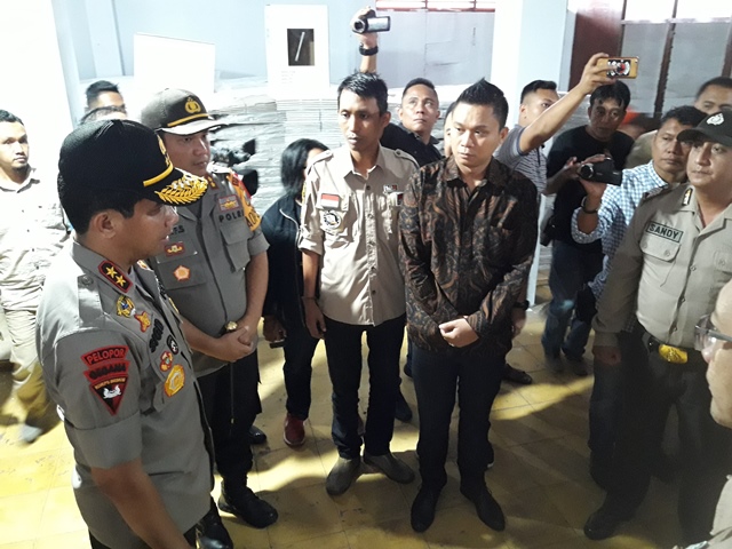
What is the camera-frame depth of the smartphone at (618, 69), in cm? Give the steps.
Edge pixels: (597, 65), (638, 65)
Actual size across the line of sight ≈ 15.1 cm
Size in pixels = 638 - 597 = 41 px
Focal length ≈ 590 px
Distance from the camera = focal length × actual size / size in pixels = 590 × 15.1 / 41 = 217.3 cm
